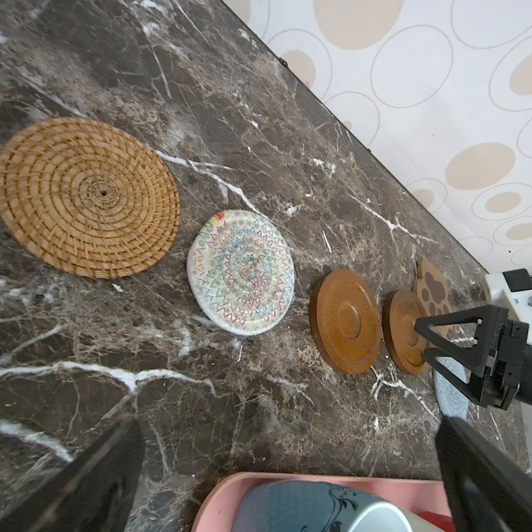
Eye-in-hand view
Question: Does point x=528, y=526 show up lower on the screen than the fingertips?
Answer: yes

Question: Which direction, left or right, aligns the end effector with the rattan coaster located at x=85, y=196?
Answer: left

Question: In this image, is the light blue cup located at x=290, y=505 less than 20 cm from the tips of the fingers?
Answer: yes

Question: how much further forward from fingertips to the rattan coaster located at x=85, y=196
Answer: 0.136 m

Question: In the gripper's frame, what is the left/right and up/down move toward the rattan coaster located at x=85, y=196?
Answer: left by 0.133 m, up by 0.038 m

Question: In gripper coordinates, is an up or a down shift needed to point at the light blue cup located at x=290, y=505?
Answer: down

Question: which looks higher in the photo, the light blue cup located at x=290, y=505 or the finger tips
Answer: the finger tips

